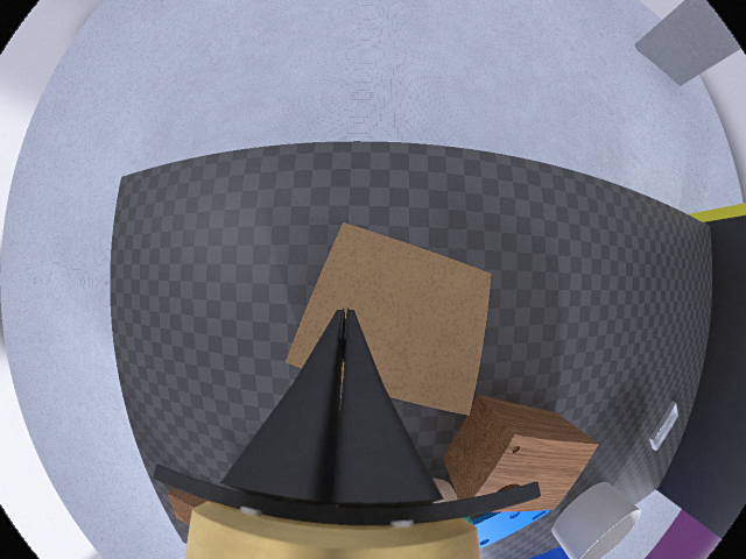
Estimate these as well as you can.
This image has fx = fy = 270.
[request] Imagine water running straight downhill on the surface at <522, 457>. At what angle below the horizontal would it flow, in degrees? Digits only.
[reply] 1
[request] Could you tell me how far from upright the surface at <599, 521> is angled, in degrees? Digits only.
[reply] 0
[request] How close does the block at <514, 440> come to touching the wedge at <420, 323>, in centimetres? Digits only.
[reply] 2.9
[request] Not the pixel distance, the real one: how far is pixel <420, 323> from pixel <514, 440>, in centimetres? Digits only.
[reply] 11.5
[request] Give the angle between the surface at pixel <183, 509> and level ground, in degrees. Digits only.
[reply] 1
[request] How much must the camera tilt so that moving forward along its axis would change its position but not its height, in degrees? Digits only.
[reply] 90
